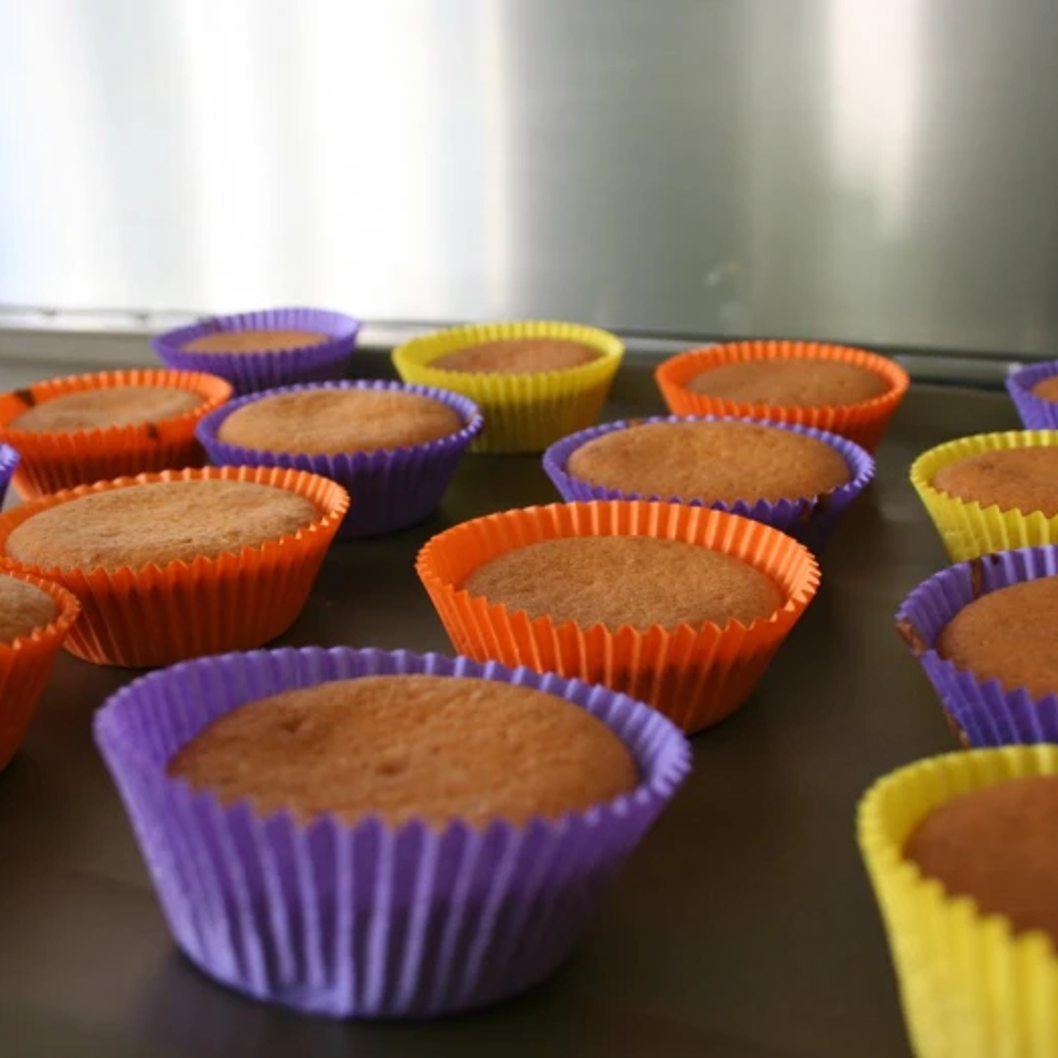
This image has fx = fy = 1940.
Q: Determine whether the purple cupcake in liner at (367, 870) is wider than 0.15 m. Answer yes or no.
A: No.
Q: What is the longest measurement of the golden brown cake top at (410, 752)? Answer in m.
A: 0.064 m.
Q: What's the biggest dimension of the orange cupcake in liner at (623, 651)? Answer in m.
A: 0.062 m.
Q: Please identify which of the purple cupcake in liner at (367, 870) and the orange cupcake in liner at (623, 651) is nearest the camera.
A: The purple cupcake in liner.
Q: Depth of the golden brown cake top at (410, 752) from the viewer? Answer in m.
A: 0.270 m.
